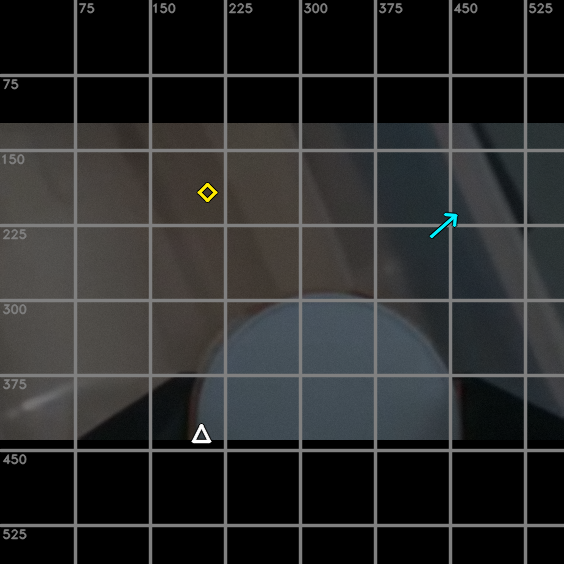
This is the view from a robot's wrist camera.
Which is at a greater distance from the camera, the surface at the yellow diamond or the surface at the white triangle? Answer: The surface at the yellow diamond
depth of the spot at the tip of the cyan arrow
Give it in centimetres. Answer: About 17.4 cm
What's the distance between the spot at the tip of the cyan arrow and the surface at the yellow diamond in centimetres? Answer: About 7.7 cm
